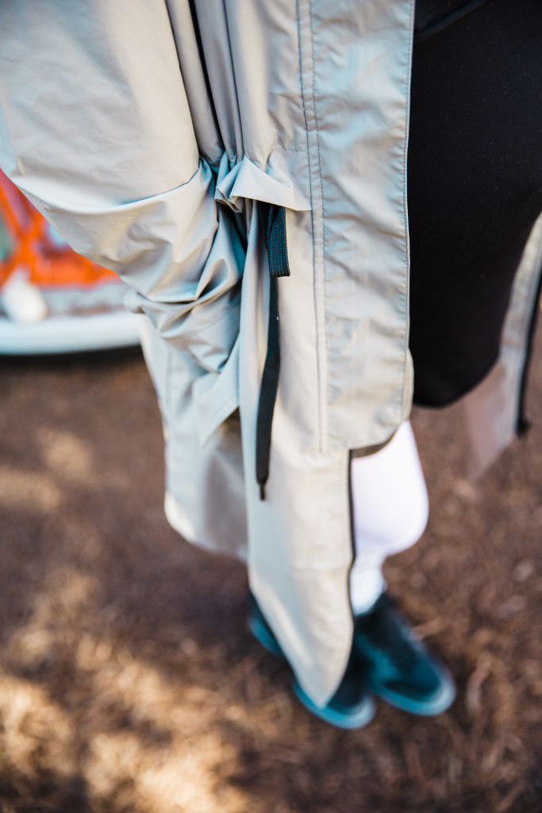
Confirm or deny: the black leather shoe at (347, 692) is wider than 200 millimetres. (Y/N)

N

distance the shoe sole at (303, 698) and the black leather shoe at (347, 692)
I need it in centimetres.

6.8 centimetres

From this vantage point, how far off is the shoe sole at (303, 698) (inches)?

40.0 inches

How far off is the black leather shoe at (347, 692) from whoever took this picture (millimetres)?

989 millimetres

